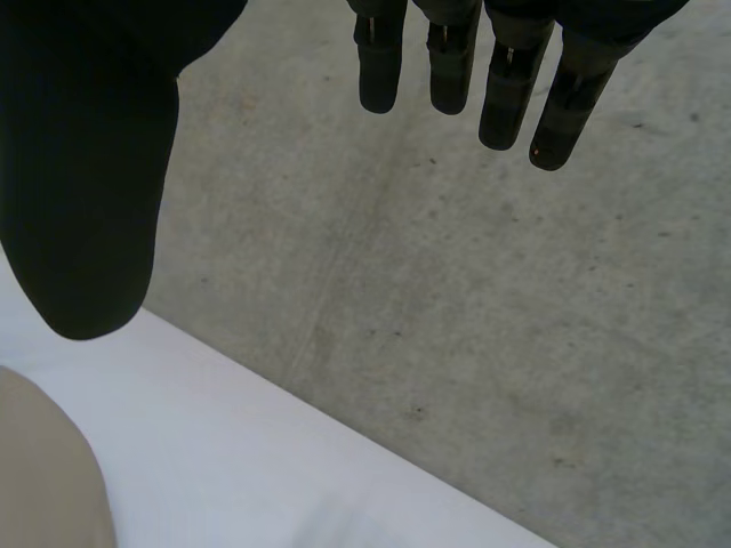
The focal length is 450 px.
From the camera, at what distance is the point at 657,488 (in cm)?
58.6

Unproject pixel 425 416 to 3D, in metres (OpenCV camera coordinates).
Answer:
(0.096, 0.219, 0.673)

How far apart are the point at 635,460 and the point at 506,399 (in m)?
0.179

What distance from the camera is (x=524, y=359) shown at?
24.93 inches

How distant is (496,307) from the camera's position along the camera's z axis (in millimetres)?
644

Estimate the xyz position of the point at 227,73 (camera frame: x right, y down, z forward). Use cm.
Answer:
(-22.9, -33.8, 76.9)

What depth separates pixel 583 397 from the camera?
0.611 metres

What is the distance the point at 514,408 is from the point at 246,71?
2.249 ft

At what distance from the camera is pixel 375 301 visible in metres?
0.695

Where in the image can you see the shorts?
[46,481]

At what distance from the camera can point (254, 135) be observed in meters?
0.754

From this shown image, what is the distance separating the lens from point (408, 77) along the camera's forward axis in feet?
2.225

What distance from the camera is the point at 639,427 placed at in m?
0.592

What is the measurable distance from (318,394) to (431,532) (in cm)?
26.4

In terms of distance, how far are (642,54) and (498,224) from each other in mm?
286
